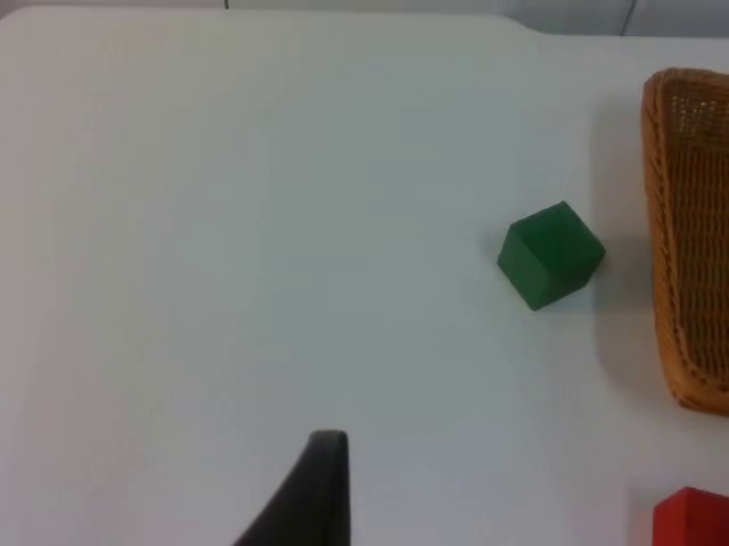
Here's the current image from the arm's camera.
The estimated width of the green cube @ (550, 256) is 0.065 m.
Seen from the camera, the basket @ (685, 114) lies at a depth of 0.579 m.
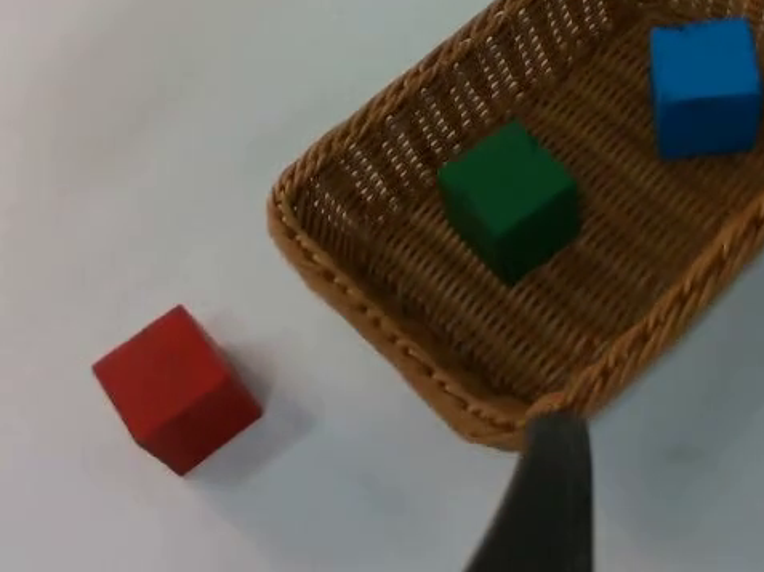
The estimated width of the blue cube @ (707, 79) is 0.052 m.
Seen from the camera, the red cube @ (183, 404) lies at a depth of 0.438 m.
